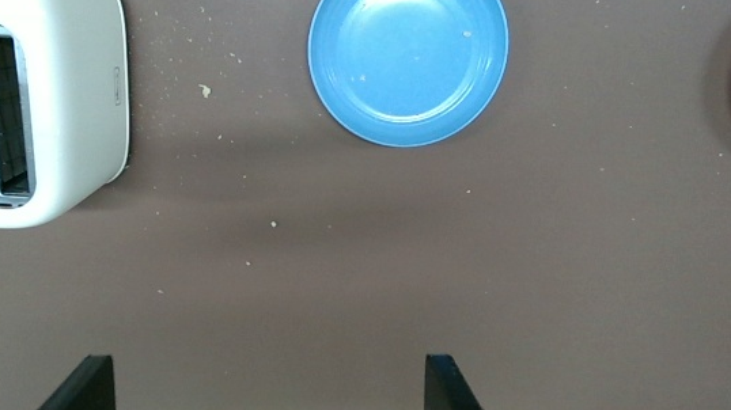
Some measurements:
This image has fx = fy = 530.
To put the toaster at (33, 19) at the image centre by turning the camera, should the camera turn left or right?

Left.

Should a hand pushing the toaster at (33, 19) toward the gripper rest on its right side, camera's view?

No.

